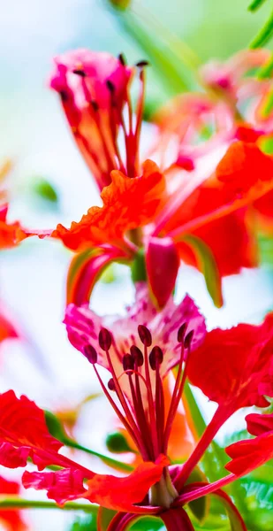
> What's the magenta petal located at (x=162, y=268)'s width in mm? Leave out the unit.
10
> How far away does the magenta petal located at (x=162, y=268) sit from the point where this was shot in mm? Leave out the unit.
387
